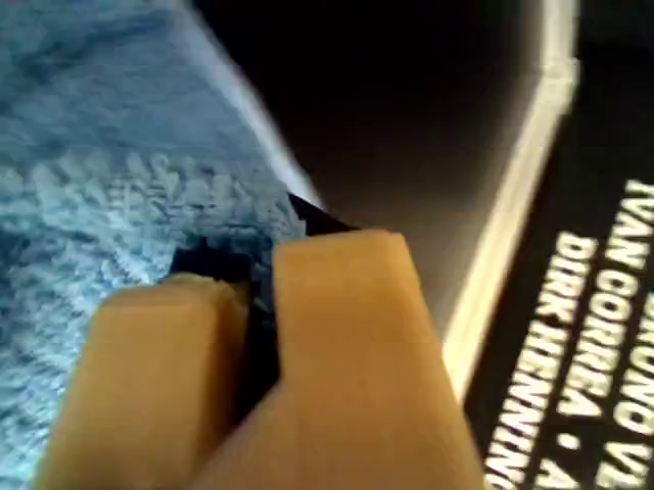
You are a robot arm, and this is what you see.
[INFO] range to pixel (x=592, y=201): 22.1 inches
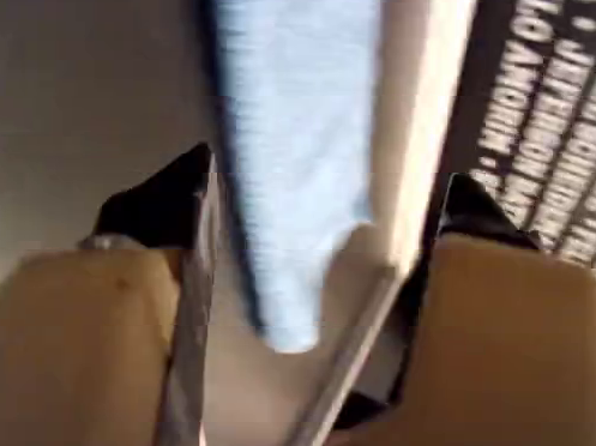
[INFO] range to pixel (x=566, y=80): 23.5 inches
